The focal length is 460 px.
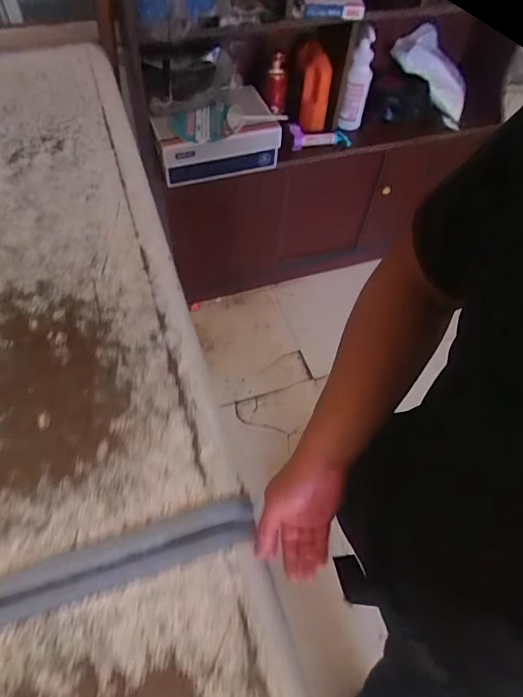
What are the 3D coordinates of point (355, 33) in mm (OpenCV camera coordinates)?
(251, -840, 1227)

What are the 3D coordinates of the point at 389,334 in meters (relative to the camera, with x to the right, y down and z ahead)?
(0.143, -0.016, 0.516)

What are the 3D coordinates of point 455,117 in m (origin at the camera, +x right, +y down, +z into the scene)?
(0.623, -0.744, 1.482)

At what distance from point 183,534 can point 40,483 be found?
0.579 feet

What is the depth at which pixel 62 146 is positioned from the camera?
85.2cm

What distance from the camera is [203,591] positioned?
0.518 m

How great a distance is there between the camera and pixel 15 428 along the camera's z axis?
0.572 m

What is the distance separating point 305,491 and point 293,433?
0.977 meters

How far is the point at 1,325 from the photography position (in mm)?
651

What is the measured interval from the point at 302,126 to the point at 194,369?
3.446ft

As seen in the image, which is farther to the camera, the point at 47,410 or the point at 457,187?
the point at 47,410

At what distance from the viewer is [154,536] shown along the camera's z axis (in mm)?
523

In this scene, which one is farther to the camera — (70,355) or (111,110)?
(111,110)

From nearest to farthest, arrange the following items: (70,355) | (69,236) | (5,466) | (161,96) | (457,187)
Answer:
(457,187), (5,466), (70,355), (69,236), (161,96)

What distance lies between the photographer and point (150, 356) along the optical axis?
0.633 meters

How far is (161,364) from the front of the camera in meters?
0.627

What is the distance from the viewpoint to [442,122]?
1480mm

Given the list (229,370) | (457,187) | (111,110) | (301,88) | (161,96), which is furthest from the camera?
(229,370)

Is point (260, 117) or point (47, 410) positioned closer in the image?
point (47, 410)

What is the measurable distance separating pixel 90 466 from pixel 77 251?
14.05 inches

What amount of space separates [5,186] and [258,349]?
1.063 meters

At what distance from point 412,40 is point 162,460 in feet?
4.871

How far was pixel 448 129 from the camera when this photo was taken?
1499 millimetres
